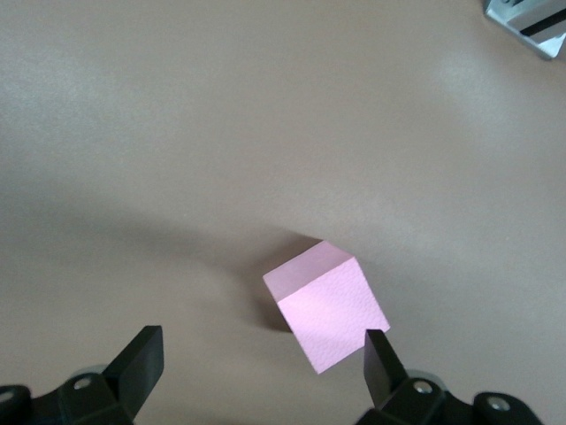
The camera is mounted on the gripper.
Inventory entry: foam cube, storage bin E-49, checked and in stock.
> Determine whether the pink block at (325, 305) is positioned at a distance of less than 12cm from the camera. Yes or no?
no
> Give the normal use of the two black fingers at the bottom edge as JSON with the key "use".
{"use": "gripping and holding objects"}
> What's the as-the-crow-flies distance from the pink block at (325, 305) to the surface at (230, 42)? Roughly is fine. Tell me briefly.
20cm or so.
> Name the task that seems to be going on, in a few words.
Picking up a pink block
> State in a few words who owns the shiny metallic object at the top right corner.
Can't tell from the photo
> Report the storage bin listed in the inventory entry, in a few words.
Bin E-49
